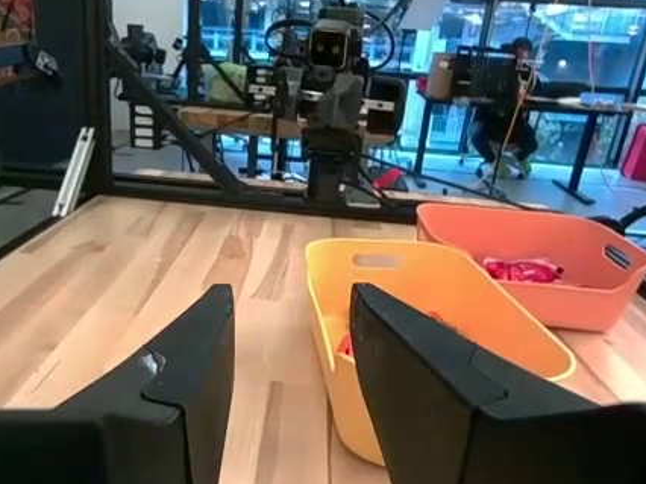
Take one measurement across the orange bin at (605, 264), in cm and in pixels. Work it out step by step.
Actual span ≈ 19.2 cm
Edge pixels: (457, 205), (626, 306)
Span in the image = √((626 - 457)² + (306 - 205)²) = 197 px
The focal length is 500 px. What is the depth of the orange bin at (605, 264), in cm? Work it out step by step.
Depth = focal length · actual span / span in the image = 500 · 19.2 / 197 = 48.7 cm
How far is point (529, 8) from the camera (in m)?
3.464
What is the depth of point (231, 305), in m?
0.094
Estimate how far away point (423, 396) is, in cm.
7.2
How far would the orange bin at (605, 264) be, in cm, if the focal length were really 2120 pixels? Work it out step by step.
Depth = focal length · actual span / span in the image = 2120 · 19.2 / 197 = 206.6 cm
